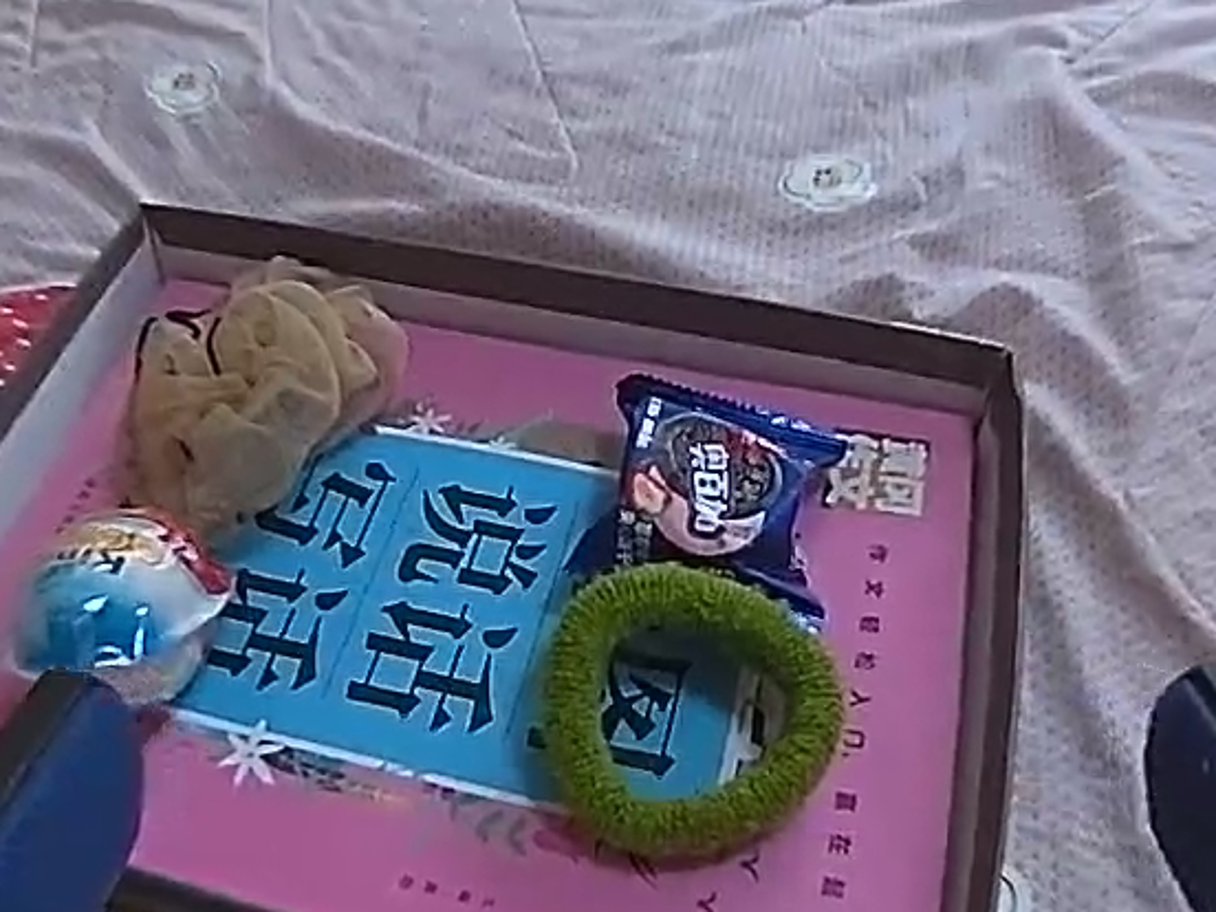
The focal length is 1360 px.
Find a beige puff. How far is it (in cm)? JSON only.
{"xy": [258, 388], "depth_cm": 38.2}
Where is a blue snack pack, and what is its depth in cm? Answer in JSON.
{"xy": [721, 487], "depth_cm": 37.9}
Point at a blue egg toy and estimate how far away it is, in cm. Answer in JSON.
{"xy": [115, 609], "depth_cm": 30.7}
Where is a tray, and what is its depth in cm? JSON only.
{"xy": [985, 664], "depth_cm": 35.4}
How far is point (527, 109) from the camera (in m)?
0.55
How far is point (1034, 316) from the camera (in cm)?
46.7
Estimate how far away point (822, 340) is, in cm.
43.5
